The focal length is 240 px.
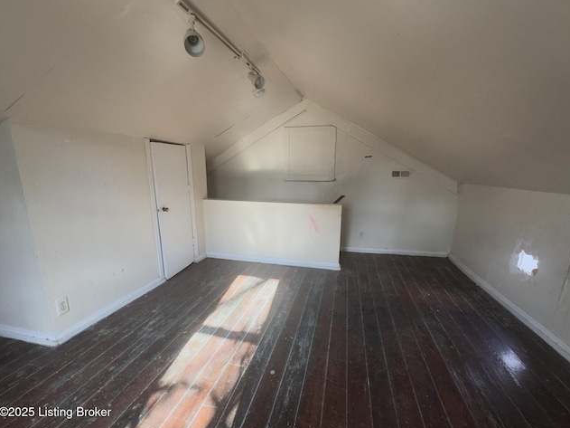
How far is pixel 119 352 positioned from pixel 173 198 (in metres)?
1.76

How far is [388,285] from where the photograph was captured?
9.41 feet

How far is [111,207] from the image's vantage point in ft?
7.40

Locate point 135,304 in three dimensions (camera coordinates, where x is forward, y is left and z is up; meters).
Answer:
(2.46, 1.55, -0.94)

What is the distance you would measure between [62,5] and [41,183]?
4.11 ft

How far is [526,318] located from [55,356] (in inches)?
154

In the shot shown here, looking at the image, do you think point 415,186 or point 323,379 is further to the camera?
point 415,186

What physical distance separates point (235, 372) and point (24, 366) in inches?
59.4

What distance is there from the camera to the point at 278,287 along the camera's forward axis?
9.29 ft

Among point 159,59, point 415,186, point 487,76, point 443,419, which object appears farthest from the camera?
point 415,186

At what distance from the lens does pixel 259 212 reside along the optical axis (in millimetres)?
3495

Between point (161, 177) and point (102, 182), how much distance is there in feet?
2.25

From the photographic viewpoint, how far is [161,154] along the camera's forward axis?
2788 mm

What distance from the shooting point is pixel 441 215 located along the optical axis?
3686 mm

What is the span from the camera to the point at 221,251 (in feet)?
12.3

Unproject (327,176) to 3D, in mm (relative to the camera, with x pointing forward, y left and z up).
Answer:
(3983, -719, 624)

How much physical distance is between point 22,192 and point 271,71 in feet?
7.80

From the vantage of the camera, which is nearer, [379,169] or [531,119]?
[531,119]

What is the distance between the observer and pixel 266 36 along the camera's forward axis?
1909 mm

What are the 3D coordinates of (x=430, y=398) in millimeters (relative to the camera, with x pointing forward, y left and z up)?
(1448, -898, -1137)

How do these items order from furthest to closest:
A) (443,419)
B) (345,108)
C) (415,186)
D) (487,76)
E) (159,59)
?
(415,186) > (345,108) > (159,59) > (443,419) > (487,76)

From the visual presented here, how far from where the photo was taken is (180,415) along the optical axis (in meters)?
1.35

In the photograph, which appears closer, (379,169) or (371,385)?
(371,385)
